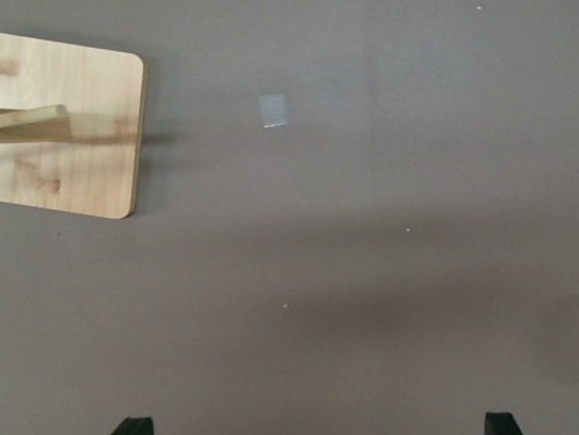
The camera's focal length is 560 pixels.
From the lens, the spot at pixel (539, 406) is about 55.4 cm away.
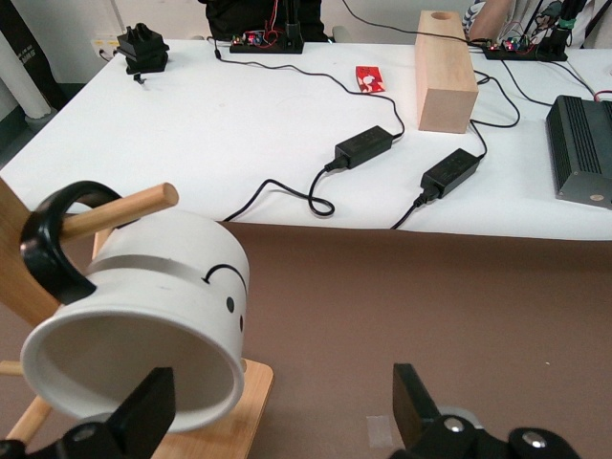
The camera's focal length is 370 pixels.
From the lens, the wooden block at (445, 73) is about 72.9 cm away.
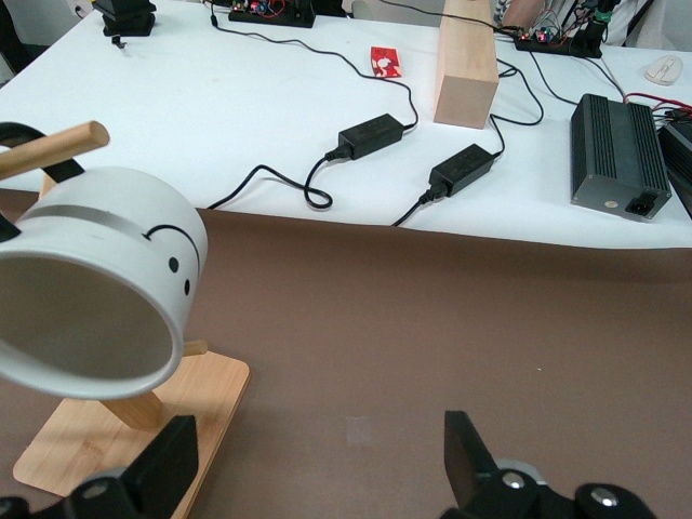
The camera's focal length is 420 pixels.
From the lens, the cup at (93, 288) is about 22.7 cm away.
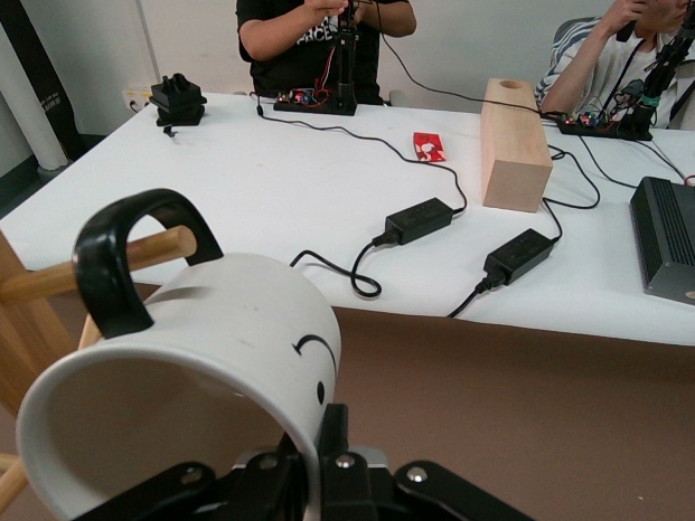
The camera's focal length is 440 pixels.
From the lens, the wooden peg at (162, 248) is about 13.5 cm away.
